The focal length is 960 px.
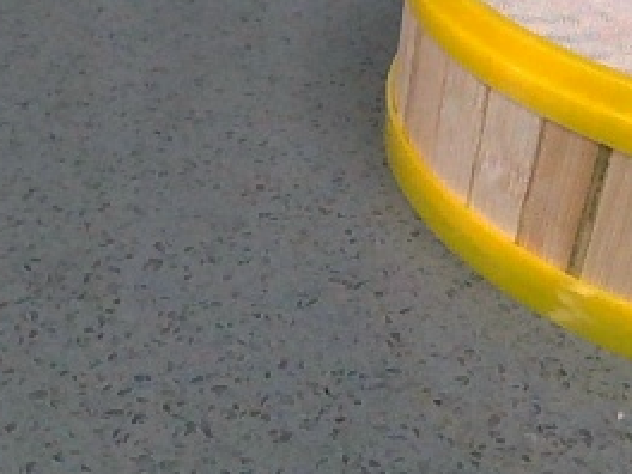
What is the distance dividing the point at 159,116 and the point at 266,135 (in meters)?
0.037

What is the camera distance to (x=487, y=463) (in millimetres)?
205

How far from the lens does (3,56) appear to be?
341mm

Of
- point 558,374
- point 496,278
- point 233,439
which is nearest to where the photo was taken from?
point 233,439

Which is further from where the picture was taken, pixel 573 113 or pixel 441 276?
pixel 441 276

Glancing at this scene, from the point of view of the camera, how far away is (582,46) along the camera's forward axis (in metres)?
0.310

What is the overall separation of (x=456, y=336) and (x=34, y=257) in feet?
0.360

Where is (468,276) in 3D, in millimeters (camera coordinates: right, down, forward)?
(40, 10, 256)

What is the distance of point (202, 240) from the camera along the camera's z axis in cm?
25.9

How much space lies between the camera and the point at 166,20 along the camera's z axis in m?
0.375

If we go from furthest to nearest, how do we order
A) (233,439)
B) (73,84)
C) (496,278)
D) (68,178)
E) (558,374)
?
(73,84)
(68,178)
(496,278)
(558,374)
(233,439)

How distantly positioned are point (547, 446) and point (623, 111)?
0.074 m

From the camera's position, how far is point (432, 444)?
8.18 inches

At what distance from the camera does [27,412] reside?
205 mm

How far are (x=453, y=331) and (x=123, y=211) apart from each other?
9.8 cm

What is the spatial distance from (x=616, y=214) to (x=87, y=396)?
12.5 centimetres

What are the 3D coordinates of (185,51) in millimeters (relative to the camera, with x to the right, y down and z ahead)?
(-49, -70, 354)

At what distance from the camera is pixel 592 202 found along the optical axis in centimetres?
22.2

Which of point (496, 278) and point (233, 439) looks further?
point (496, 278)

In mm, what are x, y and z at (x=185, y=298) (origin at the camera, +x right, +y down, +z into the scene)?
(-33, 15, 240)

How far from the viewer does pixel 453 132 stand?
252mm

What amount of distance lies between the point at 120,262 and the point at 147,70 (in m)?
0.113

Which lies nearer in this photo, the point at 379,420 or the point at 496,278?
the point at 379,420
